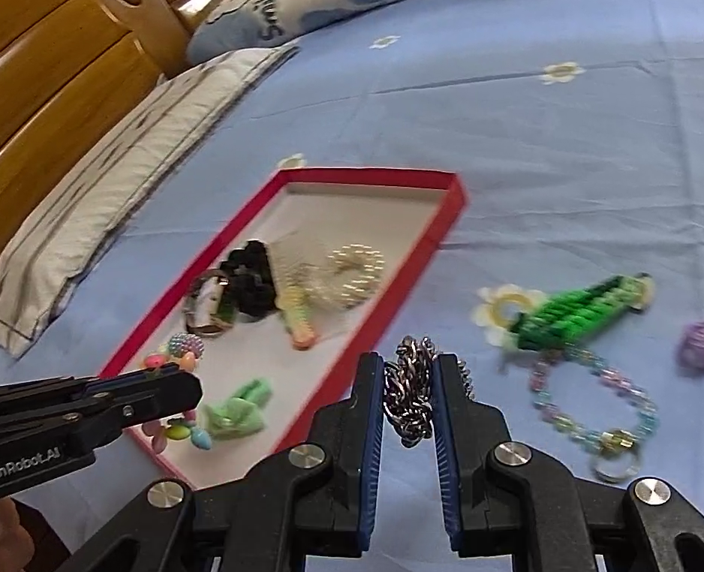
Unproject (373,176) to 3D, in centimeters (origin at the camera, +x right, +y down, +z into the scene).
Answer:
(1.8, -9.5, 39.5)

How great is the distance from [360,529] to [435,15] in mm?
780

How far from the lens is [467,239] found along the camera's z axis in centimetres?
32.2

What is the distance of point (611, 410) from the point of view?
0.641ft

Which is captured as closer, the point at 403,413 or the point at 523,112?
the point at 403,413

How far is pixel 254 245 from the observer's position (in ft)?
1.312

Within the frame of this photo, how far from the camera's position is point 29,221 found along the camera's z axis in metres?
0.748

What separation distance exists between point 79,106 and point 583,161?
1.050 metres

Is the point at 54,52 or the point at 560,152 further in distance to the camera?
the point at 54,52

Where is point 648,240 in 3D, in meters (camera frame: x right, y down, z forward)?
(0.184, -0.026, 0.246)

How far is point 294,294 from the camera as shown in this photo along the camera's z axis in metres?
0.337

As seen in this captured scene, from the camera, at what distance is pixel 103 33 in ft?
2.951

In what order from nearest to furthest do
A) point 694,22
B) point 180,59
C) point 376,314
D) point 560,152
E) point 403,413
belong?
point 403,413
point 376,314
point 560,152
point 694,22
point 180,59

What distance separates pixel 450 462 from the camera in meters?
0.079

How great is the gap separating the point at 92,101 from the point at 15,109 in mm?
201

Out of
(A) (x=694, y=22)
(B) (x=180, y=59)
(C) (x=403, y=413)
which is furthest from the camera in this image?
(B) (x=180, y=59)

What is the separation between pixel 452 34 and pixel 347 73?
0.539 ft

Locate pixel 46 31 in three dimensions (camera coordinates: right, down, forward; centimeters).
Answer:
(-74.3, -56.6, 78.8)

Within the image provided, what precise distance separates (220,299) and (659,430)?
1.032 feet

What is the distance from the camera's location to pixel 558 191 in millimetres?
309

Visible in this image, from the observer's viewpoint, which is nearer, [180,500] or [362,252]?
[180,500]

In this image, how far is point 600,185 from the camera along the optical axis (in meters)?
0.292

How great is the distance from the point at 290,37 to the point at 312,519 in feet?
3.325
